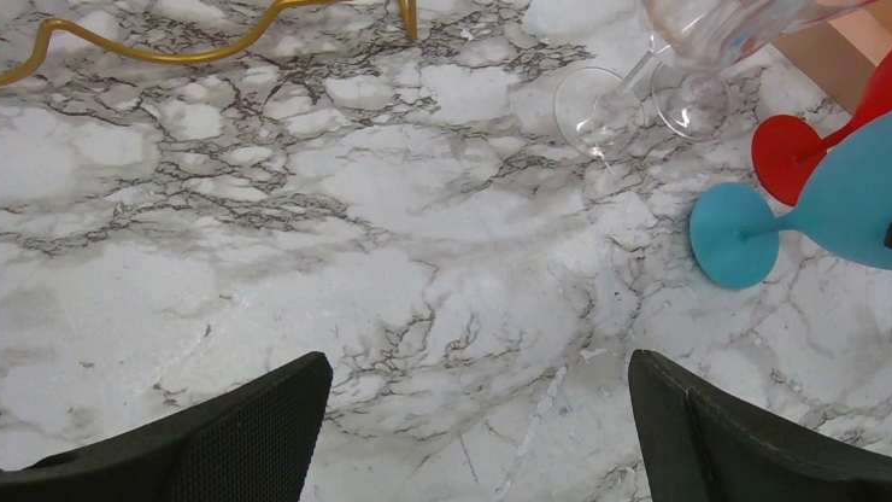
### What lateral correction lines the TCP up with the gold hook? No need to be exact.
Left: 22 centimetres

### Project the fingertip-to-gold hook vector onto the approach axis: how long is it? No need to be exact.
20 centimetres

